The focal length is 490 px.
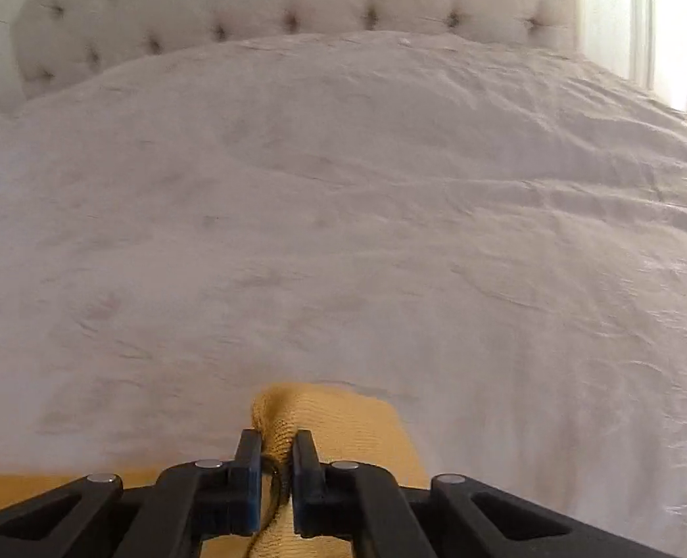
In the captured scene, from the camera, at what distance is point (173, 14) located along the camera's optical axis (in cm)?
83.0

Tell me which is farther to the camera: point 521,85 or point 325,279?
point 521,85

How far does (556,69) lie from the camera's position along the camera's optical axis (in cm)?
58.5

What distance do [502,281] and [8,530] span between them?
1.021 feet

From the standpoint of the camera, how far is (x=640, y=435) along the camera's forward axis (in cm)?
21.0

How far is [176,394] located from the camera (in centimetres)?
27.3

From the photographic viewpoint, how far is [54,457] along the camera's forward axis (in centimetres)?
23.7

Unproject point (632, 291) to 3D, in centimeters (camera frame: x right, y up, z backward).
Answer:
(20.1, -0.3, -29.6)

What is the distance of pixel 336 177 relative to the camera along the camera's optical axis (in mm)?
480

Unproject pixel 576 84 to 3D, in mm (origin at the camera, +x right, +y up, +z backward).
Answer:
(307, 255, -549)

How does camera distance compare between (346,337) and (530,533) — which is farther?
(346,337)

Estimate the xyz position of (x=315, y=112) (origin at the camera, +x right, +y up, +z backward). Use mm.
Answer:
(-29, 201, -565)

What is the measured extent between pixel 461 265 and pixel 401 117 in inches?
10.00

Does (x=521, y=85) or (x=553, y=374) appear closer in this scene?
(x=553, y=374)

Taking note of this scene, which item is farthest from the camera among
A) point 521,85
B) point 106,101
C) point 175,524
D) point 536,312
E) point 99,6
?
point 99,6

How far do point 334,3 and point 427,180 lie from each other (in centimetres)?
54.2

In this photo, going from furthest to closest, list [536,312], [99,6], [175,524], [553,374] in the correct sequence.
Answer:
[99,6] > [536,312] > [553,374] > [175,524]

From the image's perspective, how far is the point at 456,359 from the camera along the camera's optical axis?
272mm

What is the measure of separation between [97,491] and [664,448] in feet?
0.827

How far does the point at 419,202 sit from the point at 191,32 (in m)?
0.695

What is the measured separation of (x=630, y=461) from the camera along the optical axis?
20.2cm

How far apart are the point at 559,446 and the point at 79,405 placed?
28.0 cm

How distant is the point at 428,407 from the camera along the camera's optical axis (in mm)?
249
